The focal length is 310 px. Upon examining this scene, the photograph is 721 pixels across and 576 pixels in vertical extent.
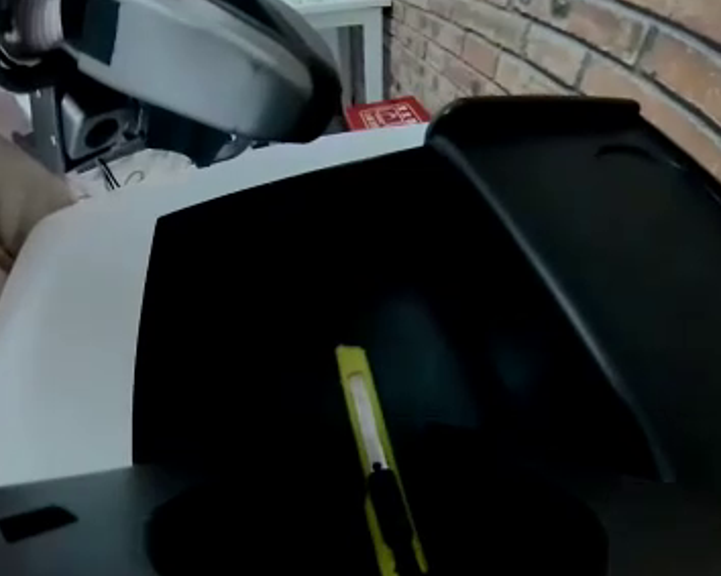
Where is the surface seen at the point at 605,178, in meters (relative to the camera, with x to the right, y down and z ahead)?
(0.101, -0.046, 0.101)

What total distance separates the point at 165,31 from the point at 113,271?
0.191m

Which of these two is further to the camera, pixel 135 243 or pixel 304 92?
pixel 135 243

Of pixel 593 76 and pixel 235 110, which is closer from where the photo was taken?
pixel 235 110

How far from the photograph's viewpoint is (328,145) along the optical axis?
0.243 m

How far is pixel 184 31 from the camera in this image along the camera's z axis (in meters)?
0.055

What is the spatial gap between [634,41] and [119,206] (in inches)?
19.61

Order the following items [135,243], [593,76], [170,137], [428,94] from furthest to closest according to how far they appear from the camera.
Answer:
[428,94] > [593,76] > [135,243] > [170,137]

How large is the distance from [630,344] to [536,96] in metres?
0.113

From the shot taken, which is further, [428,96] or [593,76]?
[428,96]

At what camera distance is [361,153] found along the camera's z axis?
9.14 inches

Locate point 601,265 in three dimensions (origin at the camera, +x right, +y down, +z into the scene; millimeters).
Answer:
(74, -7, 79)

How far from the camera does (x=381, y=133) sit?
9.78 inches

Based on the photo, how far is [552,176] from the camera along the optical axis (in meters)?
0.102

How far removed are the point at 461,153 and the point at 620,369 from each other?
93mm

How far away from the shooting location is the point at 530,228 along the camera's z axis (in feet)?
0.292

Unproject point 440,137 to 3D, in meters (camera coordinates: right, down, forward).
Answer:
(0.032, -0.061, 0.114)

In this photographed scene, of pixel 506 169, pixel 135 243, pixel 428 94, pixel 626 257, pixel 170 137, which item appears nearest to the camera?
pixel 626 257

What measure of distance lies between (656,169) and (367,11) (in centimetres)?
99.1

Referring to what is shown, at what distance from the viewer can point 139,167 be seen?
170.9 centimetres

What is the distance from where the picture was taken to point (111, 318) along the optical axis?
0.168m

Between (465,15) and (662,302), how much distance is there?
0.620 metres

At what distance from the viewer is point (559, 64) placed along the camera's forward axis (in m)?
0.282
